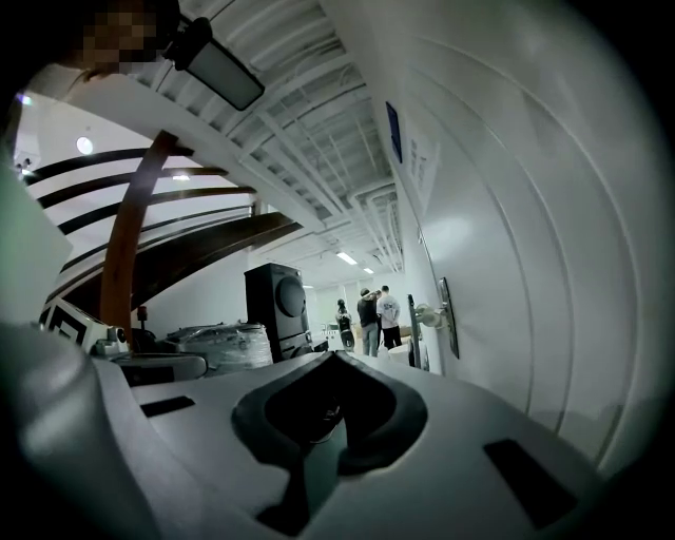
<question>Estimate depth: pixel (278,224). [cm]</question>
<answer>174.8 centimeters.</answer>
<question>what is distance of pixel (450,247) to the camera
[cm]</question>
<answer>42.5 centimeters.</answer>
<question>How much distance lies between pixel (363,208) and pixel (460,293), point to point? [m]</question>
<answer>1.722 meters.</answer>
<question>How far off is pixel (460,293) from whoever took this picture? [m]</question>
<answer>0.422 meters.</answer>
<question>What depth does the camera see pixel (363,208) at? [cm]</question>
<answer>190.5 centimeters.</answer>
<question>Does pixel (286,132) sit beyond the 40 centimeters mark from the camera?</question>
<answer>Yes.</answer>
